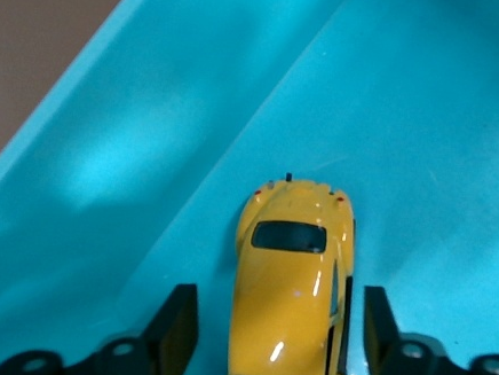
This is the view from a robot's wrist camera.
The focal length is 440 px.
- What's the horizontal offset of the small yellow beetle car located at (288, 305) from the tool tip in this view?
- right: 0.3 centimeters
